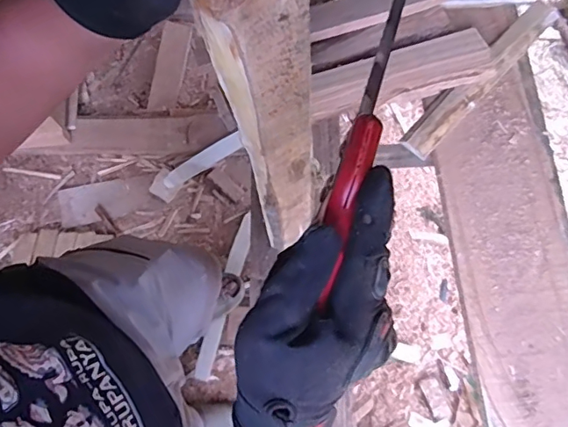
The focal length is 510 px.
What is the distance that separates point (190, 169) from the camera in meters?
1.475

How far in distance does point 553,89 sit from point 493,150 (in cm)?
159.4

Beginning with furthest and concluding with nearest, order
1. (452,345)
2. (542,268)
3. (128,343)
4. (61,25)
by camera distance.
1. (452,345)
2. (542,268)
3. (128,343)
4. (61,25)

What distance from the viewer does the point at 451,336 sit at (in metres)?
1.729

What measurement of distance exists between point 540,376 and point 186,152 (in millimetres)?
1093

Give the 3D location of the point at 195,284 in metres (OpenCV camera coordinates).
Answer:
(-0.139, 0.110, 0.782)

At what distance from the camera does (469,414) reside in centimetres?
164.5

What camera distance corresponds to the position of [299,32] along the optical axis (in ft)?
1.225

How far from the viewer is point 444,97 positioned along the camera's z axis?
852mm

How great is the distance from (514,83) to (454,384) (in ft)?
3.648

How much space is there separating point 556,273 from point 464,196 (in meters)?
0.177

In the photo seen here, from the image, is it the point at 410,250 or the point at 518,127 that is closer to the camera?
the point at 518,127

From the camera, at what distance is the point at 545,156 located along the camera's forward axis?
2.828 feet

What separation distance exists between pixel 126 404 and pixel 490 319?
582 millimetres

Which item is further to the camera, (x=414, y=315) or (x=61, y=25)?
(x=414, y=315)

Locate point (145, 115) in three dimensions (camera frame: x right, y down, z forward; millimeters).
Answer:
(-429, -302, 1534)

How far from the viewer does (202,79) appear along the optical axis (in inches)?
63.63

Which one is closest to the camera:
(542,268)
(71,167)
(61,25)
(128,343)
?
(61,25)

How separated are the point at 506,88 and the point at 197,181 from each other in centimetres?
92.3

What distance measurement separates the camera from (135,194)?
59.31 inches

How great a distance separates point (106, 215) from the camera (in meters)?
1.487

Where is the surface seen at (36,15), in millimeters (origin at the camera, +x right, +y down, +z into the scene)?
(-138, -110, 272)

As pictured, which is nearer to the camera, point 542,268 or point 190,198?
point 542,268
